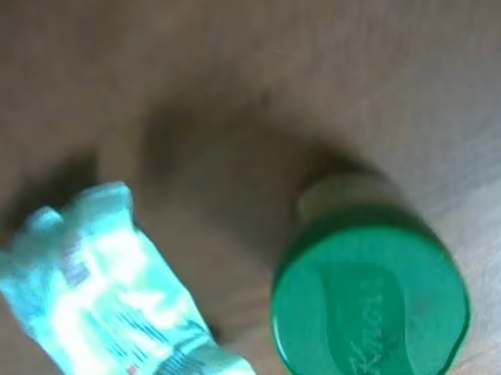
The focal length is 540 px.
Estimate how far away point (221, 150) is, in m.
0.24
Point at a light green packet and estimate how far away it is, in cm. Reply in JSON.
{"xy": [98, 299], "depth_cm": 23.0}
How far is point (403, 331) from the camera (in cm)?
17.8
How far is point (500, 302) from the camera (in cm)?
26.4
